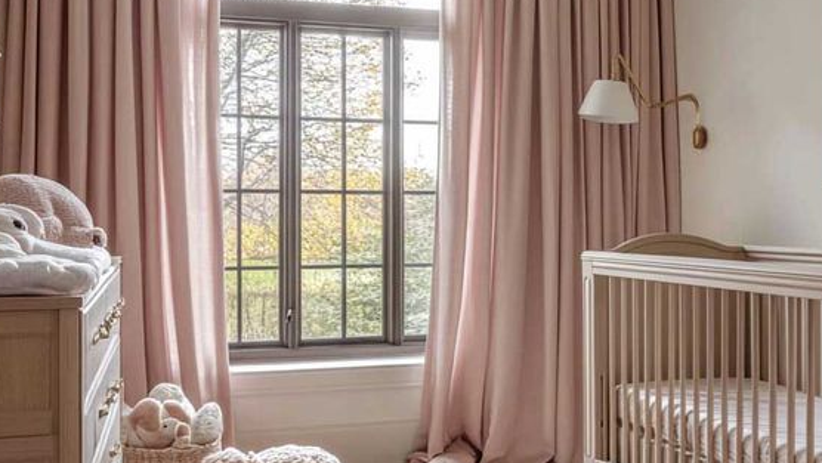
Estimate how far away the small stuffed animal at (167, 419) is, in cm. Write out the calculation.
Edges: (124, 416), (223, 416)
Actual size ≈ 29.9 cm
Size in the image = 223 - 124 = 99 px
Focal length ≈ 1020 px
Distance = focal length * actual size / size in the image = 1020 * 29.9 / 99 = 308.1 cm
